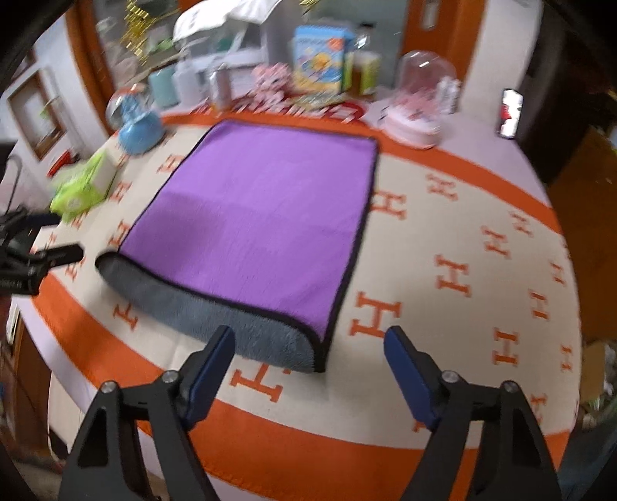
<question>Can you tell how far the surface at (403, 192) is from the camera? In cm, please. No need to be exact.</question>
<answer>29 cm</answer>
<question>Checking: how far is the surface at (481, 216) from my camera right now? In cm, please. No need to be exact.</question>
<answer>28 cm</answer>
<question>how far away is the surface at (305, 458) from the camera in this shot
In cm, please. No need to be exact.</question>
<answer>15 cm</answer>
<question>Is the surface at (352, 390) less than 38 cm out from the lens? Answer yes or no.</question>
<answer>Yes</answer>
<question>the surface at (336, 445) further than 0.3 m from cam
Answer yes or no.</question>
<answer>No</answer>
